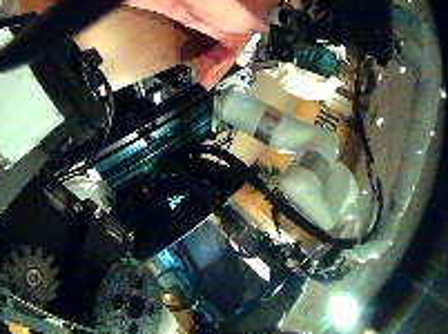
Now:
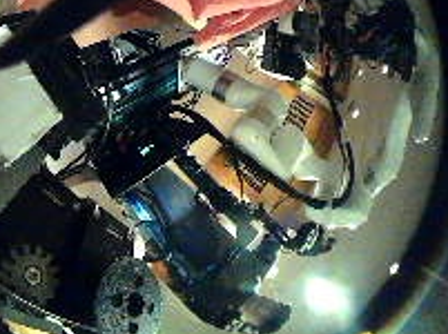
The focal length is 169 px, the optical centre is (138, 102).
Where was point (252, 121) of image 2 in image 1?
[304, 171]
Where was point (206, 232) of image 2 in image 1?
[235, 276]
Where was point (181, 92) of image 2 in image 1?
[216, 132]
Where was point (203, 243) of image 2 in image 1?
[232, 287]
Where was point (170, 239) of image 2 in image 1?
[197, 286]
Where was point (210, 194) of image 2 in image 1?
[244, 239]
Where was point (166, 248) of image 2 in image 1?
[192, 296]
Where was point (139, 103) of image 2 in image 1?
[169, 148]
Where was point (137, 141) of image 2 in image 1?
[166, 191]
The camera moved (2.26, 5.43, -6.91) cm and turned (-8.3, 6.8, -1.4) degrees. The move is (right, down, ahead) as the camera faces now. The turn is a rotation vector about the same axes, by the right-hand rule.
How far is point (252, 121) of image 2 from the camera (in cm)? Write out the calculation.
Same point in image 1: (304, 171)
Lens distortion: too large to triangulate
Estimated depth ≈ 34.0 cm
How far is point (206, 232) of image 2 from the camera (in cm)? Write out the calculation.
Same point in image 1: (235, 276)
Lens distortion: too large to triangulate
Estimated depth ≈ 63.3 cm
